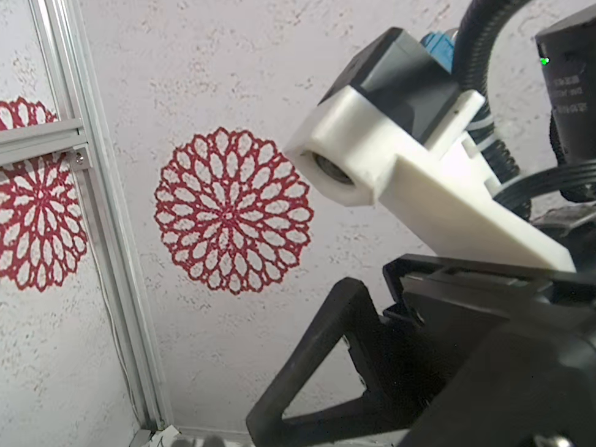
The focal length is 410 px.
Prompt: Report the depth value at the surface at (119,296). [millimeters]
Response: 511

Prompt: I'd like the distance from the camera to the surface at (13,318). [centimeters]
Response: 35

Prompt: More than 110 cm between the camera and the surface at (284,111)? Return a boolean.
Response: false

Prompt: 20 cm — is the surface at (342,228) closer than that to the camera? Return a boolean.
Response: false

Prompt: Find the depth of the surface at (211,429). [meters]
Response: 0.59

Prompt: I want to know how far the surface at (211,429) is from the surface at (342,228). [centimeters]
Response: 34

